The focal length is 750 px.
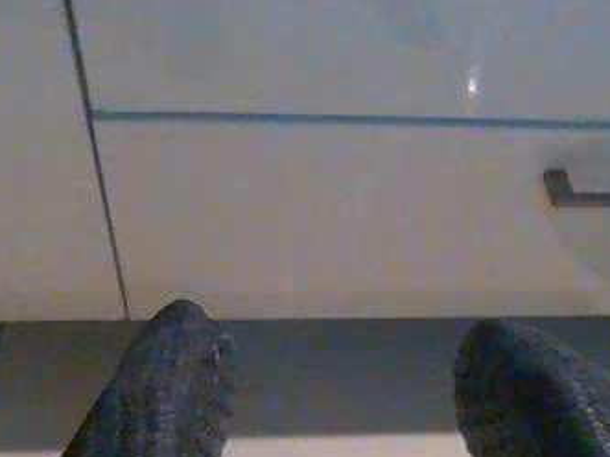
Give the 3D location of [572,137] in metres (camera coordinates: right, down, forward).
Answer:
(0.190, -0.064, 0.548)

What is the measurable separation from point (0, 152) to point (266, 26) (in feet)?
0.665

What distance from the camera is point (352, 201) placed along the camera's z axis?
58.5 cm

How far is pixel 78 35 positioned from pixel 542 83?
0.292 m

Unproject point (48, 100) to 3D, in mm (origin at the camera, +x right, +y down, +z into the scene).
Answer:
(-161, -80, 474)

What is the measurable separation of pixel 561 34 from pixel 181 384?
0.446 metres

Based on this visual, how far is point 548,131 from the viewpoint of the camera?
1.772 ft

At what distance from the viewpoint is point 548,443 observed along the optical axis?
0.073 meters

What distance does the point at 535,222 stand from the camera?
629mm

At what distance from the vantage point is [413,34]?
1.506 ft

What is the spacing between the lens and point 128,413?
2.84 inches

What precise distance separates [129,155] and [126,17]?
0.114 m

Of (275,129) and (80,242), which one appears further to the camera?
(80,242)

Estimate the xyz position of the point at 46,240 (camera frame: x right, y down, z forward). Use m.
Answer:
(-0.205, 0.010, 0.591)

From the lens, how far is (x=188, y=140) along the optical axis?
516 mm

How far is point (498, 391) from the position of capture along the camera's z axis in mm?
87

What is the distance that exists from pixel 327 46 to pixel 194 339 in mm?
394

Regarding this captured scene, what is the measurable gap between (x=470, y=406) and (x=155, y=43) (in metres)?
0.390

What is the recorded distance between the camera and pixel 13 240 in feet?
1.929
